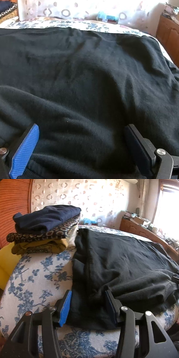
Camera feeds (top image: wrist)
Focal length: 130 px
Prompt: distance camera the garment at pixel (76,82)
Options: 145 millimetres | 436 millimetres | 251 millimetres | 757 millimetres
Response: 145 millimetres

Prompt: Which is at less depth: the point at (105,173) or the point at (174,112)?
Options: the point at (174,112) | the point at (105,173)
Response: the point at (105,173)

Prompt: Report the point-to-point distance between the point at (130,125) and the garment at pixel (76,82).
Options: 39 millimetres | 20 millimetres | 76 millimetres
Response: 76 millimetres

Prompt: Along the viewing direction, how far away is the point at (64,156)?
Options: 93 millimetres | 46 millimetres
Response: 93 millimetres

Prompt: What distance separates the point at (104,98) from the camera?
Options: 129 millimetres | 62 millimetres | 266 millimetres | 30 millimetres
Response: 129 millimetres

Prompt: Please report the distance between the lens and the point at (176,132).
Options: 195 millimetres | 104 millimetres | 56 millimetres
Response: 104 millimetres

